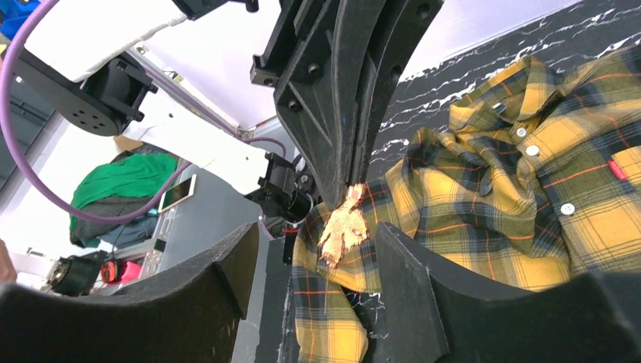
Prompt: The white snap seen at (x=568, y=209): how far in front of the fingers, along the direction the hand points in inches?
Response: Roughly 4.7 inches.

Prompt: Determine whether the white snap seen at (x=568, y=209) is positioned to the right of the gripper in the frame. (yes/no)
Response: Yes.

